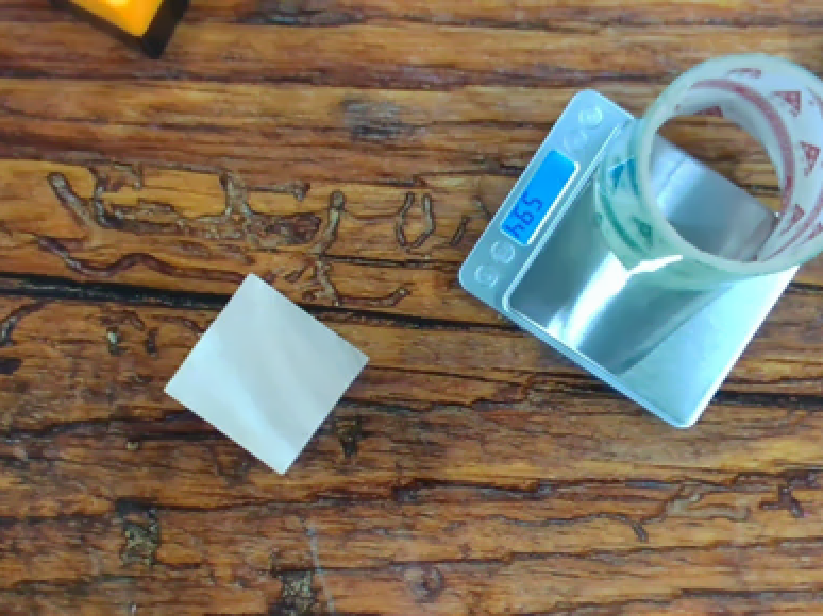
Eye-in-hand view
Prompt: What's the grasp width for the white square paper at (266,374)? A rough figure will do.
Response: ~57 millimeters.

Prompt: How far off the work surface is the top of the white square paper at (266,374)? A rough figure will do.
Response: ~69 millimeters.

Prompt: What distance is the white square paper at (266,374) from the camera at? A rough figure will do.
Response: ~378 millimeters.

